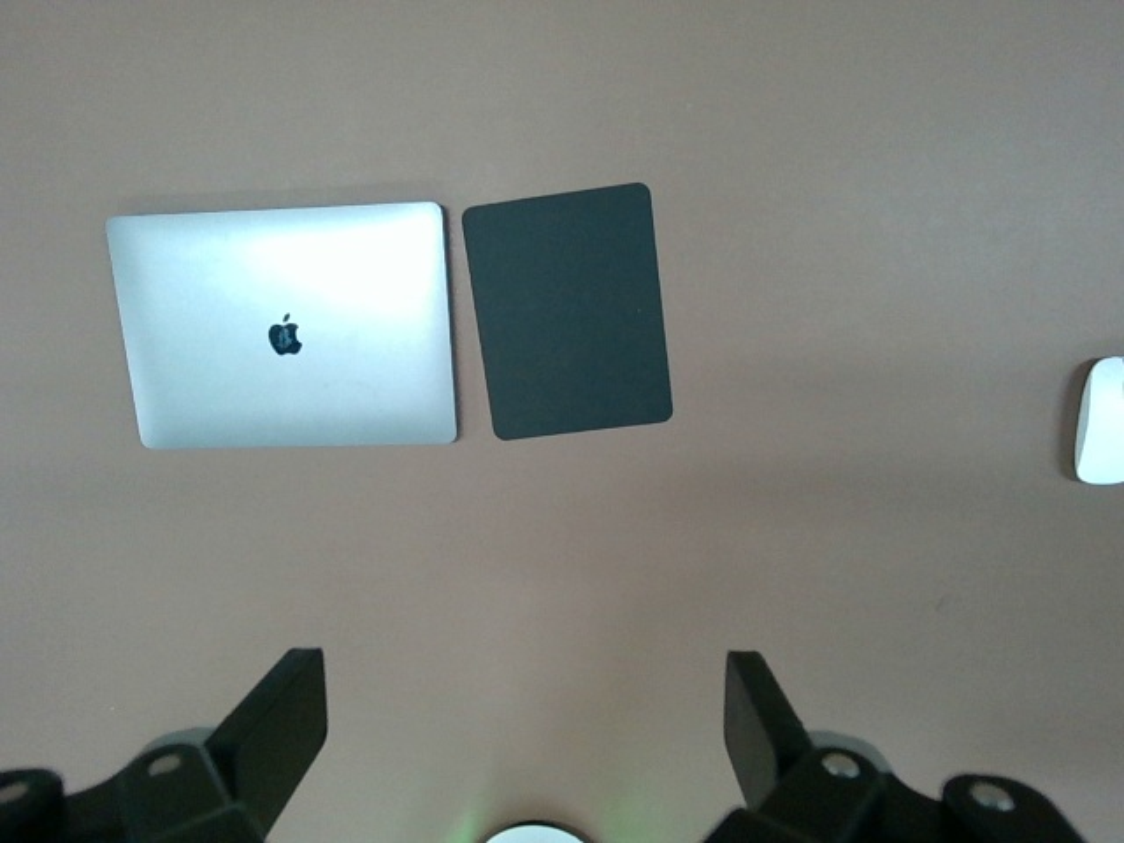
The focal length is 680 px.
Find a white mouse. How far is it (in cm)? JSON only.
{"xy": [1098, 455], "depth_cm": 58.8}
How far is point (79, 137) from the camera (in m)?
0.593
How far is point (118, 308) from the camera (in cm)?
61.6
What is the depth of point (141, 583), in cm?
67.5
